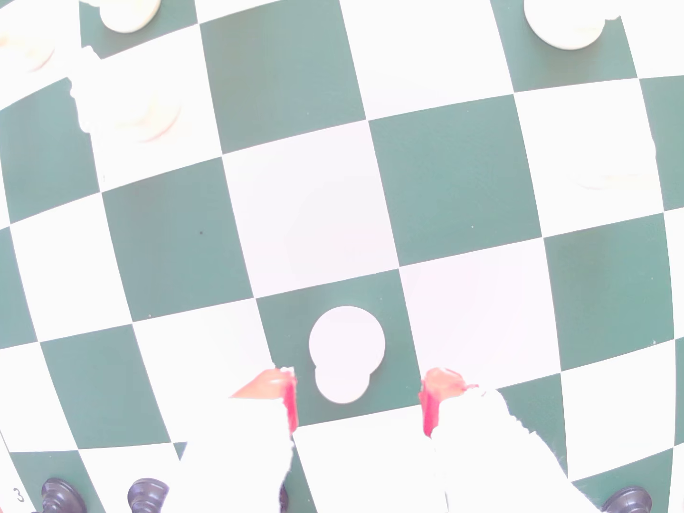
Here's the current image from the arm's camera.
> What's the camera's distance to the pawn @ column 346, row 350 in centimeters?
14.4
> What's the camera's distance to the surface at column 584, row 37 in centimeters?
12.7
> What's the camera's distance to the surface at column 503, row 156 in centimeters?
13.8
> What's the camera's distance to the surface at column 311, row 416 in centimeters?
15.2
